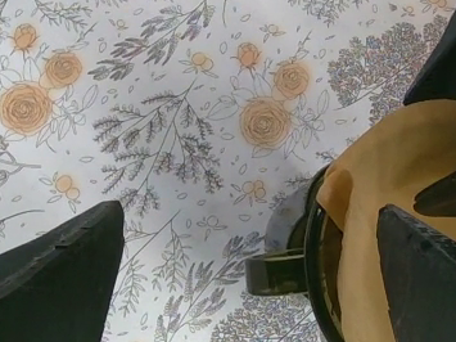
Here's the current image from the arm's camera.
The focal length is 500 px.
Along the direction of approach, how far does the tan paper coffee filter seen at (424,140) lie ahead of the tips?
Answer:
Roughly 33 millimetres ahead of the tips.
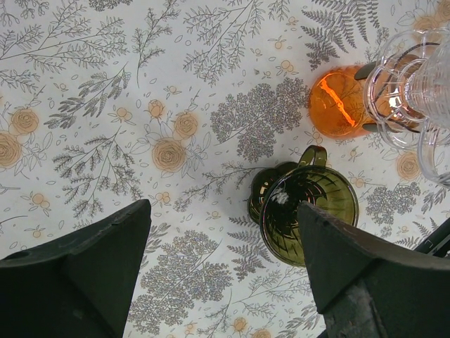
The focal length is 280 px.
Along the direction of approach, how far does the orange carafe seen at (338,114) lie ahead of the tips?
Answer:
Roughly 170 millimetres ahead of the tips.
